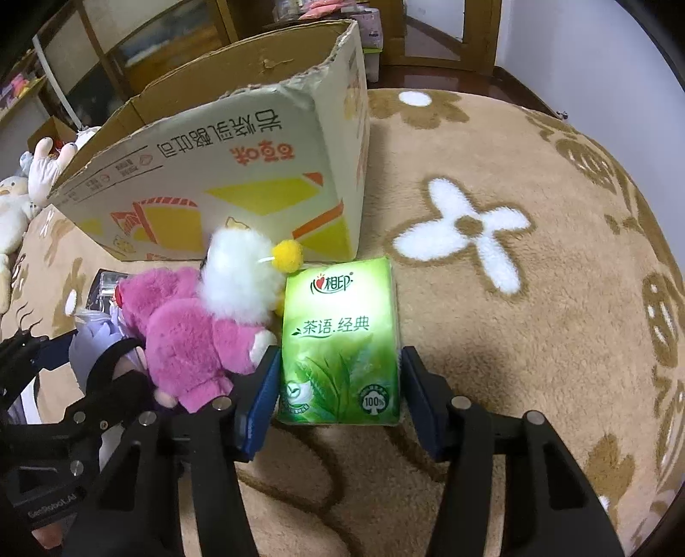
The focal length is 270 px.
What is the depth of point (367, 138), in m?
0.186
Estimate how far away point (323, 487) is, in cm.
10.4
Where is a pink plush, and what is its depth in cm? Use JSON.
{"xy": [191, 347], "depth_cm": 10.9}
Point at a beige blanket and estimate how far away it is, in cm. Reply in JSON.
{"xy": [540, 291], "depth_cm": 12.7}
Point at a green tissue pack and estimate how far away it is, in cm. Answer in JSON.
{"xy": [341, 372], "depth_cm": 10.1}
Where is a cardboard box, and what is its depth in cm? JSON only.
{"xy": [255, 134], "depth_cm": 7.8}
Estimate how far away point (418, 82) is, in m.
1.157
